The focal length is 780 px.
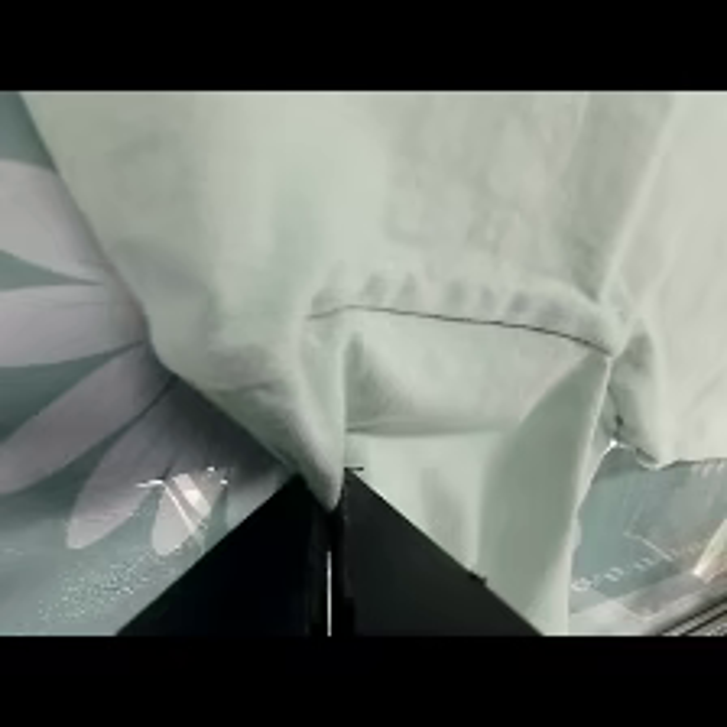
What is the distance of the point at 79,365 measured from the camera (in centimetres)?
12.8

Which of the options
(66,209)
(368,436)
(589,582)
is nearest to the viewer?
(66,209)

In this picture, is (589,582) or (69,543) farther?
(589,582)

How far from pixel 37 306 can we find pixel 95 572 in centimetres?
5.9

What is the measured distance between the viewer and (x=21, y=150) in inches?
4.26

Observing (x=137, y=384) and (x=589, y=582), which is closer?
(x=137, y=384)

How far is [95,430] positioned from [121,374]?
0.036 ft

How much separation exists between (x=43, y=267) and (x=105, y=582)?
0.224 feet

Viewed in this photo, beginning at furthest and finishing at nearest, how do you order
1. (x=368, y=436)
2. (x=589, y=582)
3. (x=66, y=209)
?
(x=589, y=582) > (x=368, y=436) > (x=66, y=209)

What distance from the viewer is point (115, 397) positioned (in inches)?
5.34

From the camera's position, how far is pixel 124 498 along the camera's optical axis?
14.8 cm

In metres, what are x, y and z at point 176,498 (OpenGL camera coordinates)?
(-0.032, -0.024, -0.156)

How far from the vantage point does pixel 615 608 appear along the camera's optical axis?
38.3cm

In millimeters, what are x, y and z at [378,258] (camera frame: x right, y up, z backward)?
(8, 24, -158)

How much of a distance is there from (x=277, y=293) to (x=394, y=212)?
0.117 ft

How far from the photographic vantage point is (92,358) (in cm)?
12.9

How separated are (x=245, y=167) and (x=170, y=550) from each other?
8.1cm

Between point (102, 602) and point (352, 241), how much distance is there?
0.09m

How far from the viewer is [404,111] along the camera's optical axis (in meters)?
0.15

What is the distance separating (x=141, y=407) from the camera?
140 millimetres

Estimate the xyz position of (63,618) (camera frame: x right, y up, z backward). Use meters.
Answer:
(-0.054, -0.047, -0.152)

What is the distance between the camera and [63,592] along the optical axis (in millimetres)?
149

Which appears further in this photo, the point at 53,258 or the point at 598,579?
the point at 598,579
